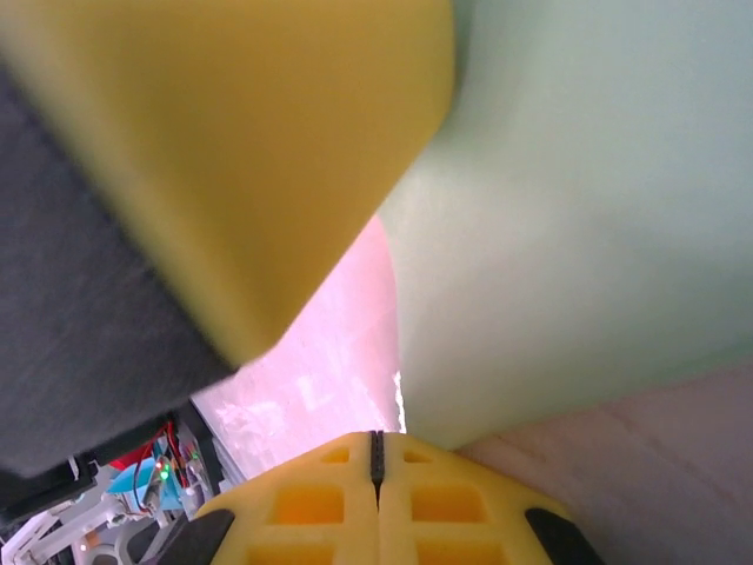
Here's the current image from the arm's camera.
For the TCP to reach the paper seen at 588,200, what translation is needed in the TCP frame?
right 2.1 cm / up 5.9 cm / back 2.2 cm
